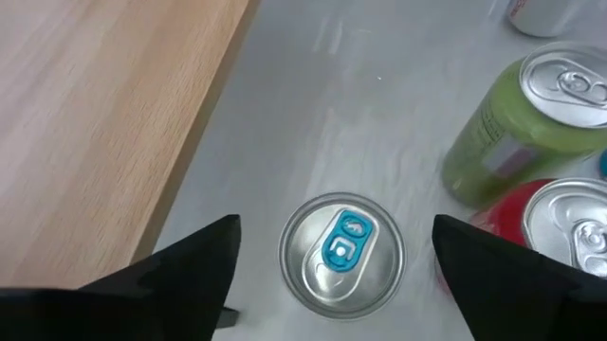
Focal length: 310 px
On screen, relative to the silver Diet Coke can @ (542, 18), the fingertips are lower.
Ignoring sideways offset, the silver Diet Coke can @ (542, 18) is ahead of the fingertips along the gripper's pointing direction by 228 mm.
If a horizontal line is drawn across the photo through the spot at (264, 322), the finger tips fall above it.
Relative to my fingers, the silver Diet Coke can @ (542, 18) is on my right.
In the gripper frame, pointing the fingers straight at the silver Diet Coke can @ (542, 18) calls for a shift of 215 mm right and 96 mm up.
